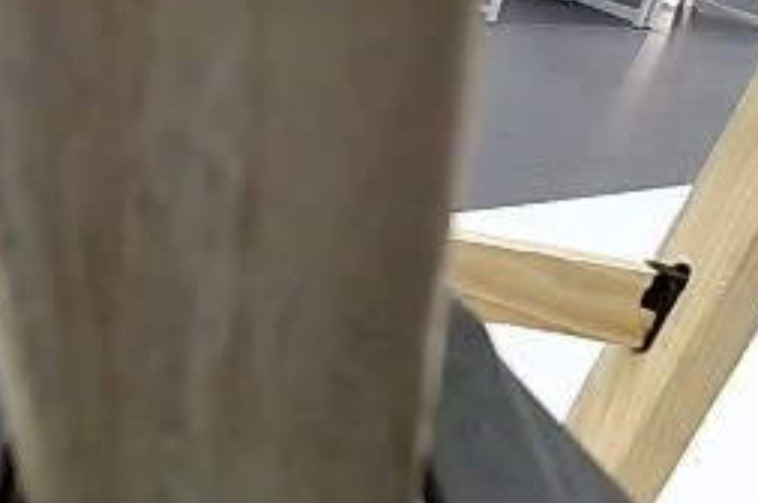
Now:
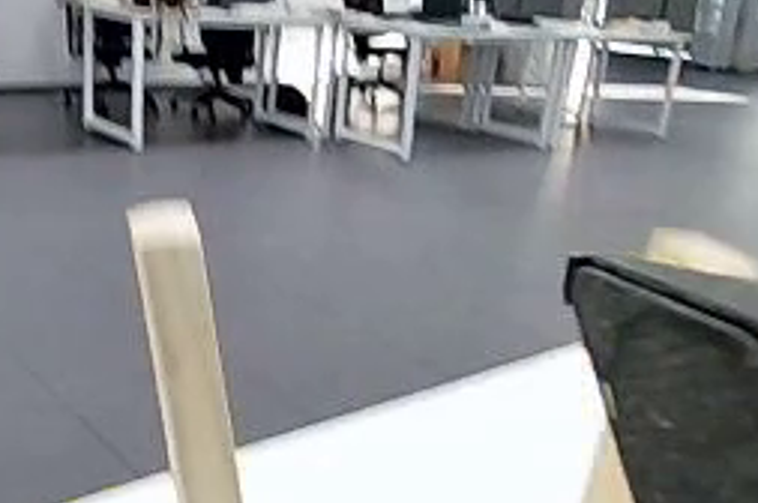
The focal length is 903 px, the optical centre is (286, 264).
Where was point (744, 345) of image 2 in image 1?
on the gripper
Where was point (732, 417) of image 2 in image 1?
on the gripper
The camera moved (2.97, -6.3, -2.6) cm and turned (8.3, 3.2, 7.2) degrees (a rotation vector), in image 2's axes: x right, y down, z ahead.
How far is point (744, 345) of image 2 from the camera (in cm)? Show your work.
Match in image 1: it moves with the camera, so can't triangulate
Depth by eye: about 7.1 cm
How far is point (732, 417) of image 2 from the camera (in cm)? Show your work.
Match in image 1: it moves with the camera, so can't triangulate
Depth by eye: about 7.2 cm
